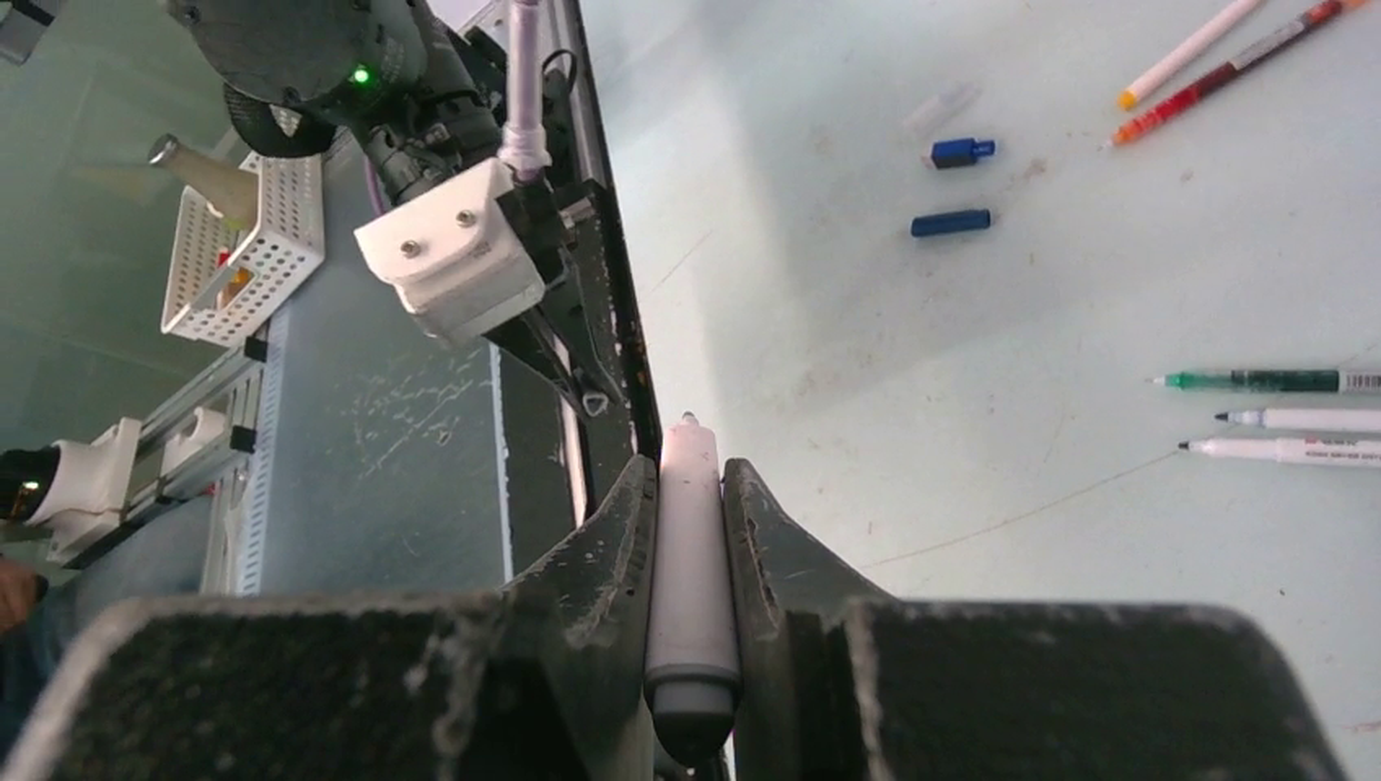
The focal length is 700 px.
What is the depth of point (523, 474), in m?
0.522
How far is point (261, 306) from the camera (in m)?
0.846
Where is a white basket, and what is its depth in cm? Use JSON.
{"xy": [280, 251], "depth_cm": 79.6}
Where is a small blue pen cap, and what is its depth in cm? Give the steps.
Location: (956, 220)
Endpoints: (910, 227), (991, 218)
Apparent size = sqrt((991 - 910)**2 + (227 - 218)**2) = 81 px
True size ~ 4.3 cm
Depth = focal length * true size / apparent size = 700 * 4.3 / 81 = 37.2 cm
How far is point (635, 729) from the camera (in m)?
0.081
